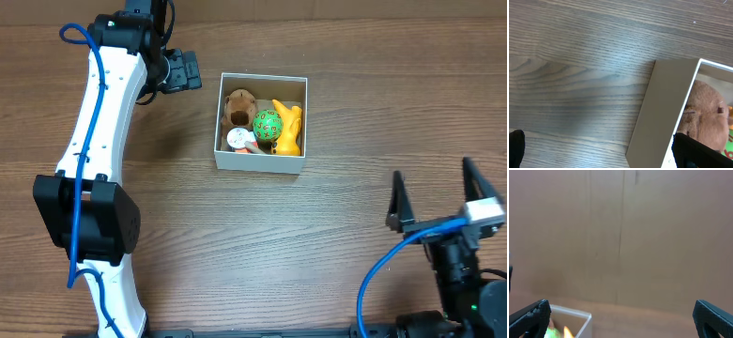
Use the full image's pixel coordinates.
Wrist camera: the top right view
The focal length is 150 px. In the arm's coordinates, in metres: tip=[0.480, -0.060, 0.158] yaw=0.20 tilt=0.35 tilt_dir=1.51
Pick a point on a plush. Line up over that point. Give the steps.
Plush: at (704, 109)
Spot straight below the gripper: (589, 92)
Gap right in the image ≈ 0.129 m
Gap up in the image ≈ -0.004 m
Image right, in the arm's axes = (cos(yaw), sin(yaw)) = (cos(0.20), sin(0.20)) = (0.980, 0.199)
Image up, in the arm's axes = (-sin(yaw), cos(yaw)) = (-0.199, 0.980)
Move = gap right × image right + gap up × image up = 0.129 × (0.980, 0.199) + (-0.004) × (-0.199, 0.980) = (0.127, 0.022) m
Target = tip + move = (0.480, -0.060) + (0.127, 0.022) = (0.607, -0.038) m
Distance to move = √(0.127² + 0.022²) = 0.129 m
Lined up to begin with (within 0.02 m)? 0.129 ≥ 0.02, so no
